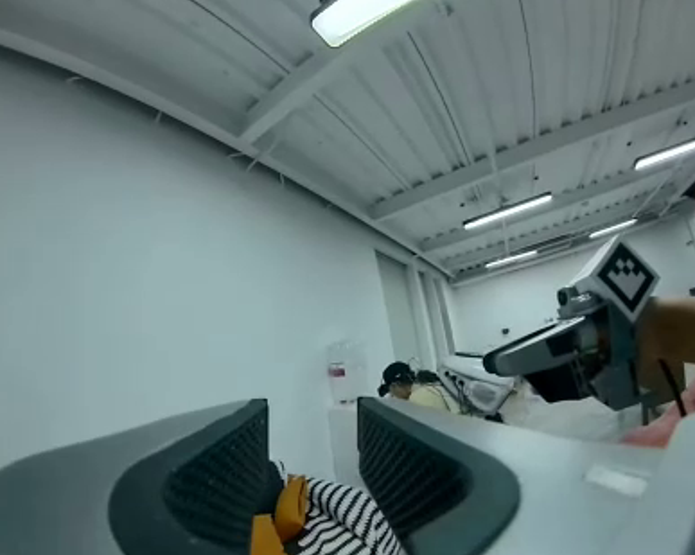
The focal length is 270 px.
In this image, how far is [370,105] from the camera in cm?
183.0

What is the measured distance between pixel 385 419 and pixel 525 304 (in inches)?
263.15

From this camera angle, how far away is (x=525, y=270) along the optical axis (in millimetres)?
5549

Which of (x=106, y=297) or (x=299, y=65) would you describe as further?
(x=299, y=65)

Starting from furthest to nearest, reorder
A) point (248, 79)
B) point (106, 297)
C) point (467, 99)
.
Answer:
point (467, 99)
point (248, 79)
point (106, 297)

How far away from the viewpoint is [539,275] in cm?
539.0

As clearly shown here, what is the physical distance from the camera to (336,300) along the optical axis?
2.509 metres

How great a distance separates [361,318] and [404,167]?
5.376 feet

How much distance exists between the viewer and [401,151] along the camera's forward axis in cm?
243.1

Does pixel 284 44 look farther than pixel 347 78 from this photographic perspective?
No

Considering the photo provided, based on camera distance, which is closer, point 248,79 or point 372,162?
point 248,79

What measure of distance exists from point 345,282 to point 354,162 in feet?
3.896

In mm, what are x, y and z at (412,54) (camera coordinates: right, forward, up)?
(451, 1451, 1436)

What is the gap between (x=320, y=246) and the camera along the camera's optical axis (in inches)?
99.46

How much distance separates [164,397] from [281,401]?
752 mm

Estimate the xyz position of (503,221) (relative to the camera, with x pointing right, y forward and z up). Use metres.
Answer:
(2.632, 4.232, 0.918)

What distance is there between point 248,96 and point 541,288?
250.38 inches

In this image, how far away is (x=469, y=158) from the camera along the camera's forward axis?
8.823ft

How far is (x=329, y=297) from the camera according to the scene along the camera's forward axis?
2.415 metres

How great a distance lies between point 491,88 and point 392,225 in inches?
91.86

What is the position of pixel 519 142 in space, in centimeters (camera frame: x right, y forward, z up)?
(187.7, 251.3, 142.5)

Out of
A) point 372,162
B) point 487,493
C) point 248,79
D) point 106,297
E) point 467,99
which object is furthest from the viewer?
point 372,162

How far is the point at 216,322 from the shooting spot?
139.3cm
